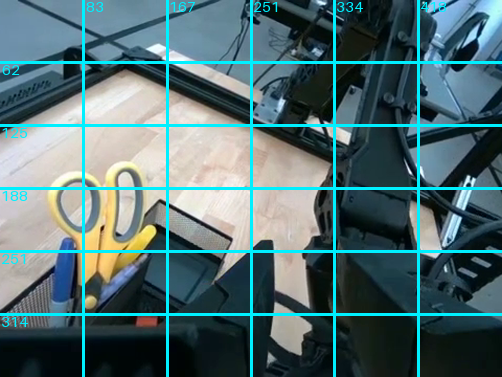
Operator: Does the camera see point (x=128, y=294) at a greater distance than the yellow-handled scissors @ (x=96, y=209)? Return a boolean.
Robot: True
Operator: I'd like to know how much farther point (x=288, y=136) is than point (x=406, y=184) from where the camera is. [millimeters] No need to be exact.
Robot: 424mm.
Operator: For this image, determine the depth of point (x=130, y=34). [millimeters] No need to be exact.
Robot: 2769mm.
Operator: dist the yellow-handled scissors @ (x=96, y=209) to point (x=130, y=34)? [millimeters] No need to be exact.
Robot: 2919mm.
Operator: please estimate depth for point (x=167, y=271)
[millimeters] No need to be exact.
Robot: 405mm.
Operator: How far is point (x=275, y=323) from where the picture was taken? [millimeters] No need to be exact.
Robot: 398mm.
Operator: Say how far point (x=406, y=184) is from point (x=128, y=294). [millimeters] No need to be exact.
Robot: 264mm.
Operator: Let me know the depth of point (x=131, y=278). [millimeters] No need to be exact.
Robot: 296mm.
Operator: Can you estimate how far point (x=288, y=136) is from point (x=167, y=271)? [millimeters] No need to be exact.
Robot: 403mm.
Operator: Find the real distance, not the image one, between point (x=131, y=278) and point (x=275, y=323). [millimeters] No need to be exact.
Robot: 186mm.
